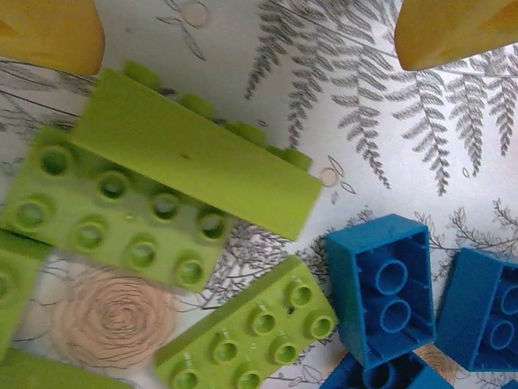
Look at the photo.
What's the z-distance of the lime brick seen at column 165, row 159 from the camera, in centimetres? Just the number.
8.7
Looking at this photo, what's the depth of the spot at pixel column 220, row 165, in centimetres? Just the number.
9.1
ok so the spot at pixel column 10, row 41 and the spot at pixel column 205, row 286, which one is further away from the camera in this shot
spot at pixel column 205, row 286
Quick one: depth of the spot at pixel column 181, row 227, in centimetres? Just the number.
11.0
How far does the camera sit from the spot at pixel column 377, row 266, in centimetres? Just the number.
12.4
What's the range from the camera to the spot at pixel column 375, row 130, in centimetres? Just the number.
13.7
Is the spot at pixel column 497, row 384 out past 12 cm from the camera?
yes
